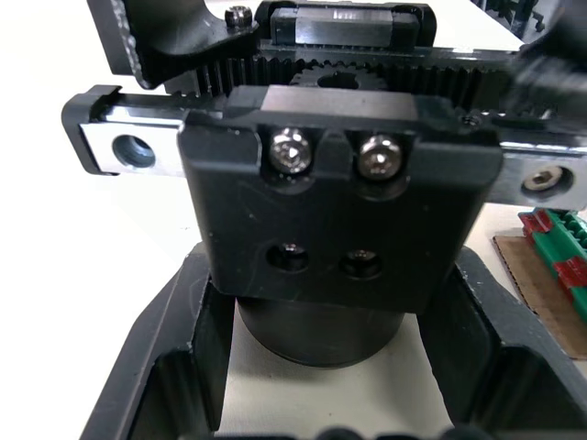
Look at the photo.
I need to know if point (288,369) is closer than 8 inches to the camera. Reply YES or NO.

YES

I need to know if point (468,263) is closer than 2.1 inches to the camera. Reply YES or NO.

NO

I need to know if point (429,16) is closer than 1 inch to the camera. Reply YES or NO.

NO

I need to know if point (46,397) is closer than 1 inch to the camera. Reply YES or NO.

NO

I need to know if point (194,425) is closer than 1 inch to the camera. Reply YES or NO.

NO

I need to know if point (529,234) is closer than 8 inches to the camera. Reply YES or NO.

YES

